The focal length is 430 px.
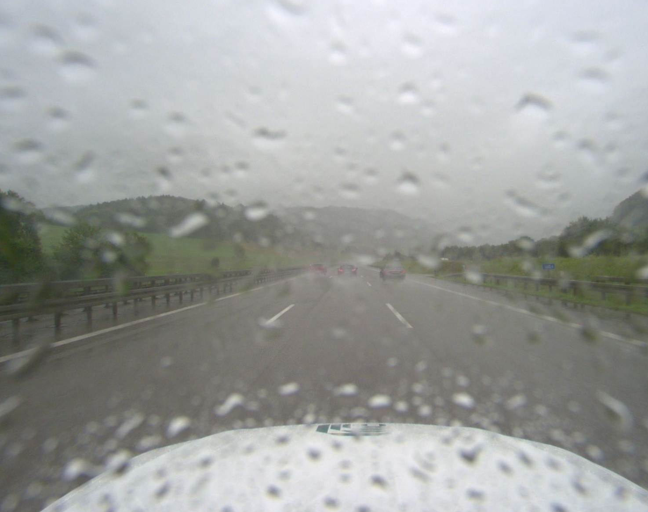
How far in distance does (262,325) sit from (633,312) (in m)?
10.4

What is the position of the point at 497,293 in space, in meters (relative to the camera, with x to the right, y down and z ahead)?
(8.11, 1.71, 19.33)

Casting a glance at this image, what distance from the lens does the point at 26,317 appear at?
9542 millimetres

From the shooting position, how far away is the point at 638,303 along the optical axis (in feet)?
40.5

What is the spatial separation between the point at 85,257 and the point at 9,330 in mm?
45701

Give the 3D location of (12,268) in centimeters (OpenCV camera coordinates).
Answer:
(-2777, 118, 3980)

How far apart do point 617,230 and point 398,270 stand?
5457cm

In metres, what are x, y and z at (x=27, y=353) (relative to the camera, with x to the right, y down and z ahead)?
(-5.21, 1.70, 7.79)

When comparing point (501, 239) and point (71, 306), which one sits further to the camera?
point (501, 239)

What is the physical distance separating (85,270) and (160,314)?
43.6 m

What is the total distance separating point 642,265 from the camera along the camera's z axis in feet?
56.5

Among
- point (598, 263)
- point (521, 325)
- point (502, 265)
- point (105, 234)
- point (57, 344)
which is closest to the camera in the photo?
point (57, 344)

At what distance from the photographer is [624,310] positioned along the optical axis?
12.0m

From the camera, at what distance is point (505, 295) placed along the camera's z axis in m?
19.2

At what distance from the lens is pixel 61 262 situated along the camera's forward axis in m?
49.8

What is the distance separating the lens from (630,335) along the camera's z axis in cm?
794

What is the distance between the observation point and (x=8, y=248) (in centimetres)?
3964

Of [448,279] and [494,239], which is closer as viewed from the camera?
[494,239]

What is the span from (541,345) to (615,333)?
11.0 m

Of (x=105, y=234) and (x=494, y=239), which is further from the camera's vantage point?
(x=105, y=234)

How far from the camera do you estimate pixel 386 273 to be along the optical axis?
1304 inches

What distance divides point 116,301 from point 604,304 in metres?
15.4

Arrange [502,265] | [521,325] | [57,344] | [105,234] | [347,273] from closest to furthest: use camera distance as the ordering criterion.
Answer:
[57,344]
[521,325]
[502,265]
[347,273]
[105,234]
